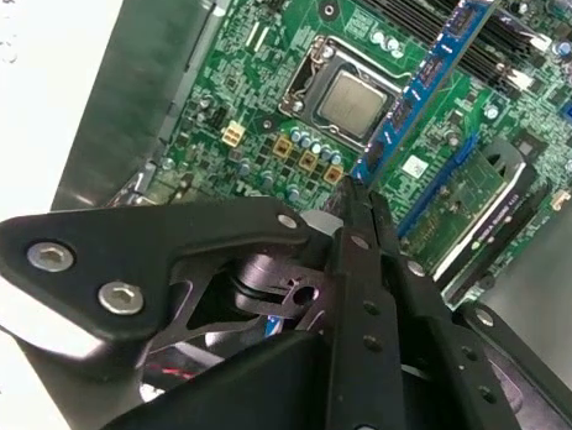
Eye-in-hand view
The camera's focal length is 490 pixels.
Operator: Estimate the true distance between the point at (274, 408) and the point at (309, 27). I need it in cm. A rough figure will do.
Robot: 25 centimetres
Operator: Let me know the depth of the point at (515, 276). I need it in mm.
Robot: 327 millimetres
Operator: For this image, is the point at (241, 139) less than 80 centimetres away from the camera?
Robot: Yes
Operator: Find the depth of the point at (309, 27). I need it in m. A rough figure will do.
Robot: 0.28 metres
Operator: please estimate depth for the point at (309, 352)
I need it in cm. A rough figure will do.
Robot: 9 centimetres
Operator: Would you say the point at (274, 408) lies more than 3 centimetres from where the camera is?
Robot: Yes
